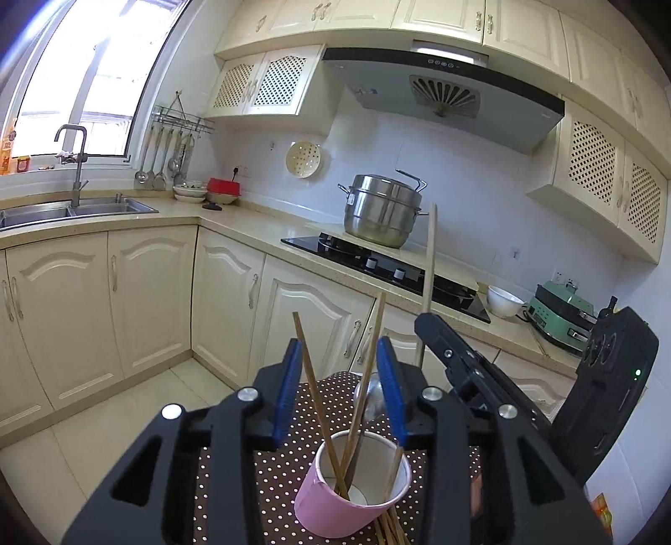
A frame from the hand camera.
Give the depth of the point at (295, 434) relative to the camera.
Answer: 284mm
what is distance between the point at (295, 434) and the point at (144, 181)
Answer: 1429mm
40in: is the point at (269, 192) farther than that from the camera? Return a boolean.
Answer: true
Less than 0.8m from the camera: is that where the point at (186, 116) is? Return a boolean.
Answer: false
